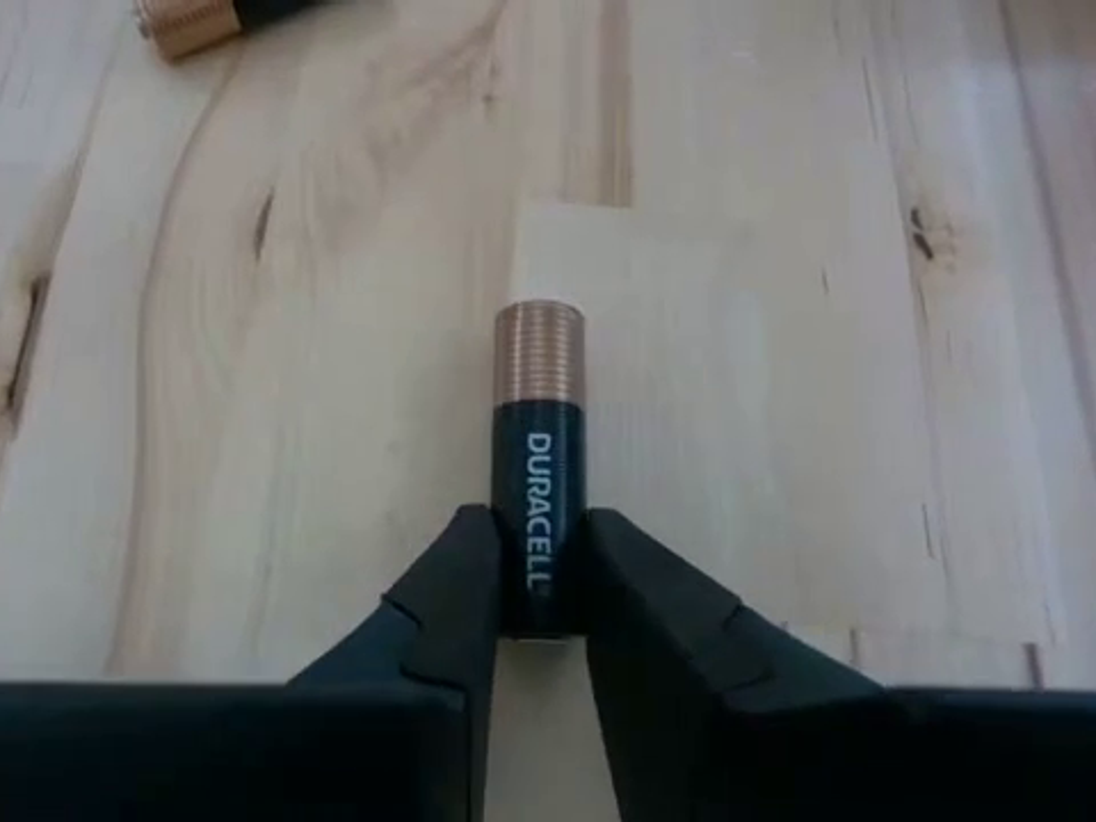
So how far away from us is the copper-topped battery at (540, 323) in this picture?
112 mm
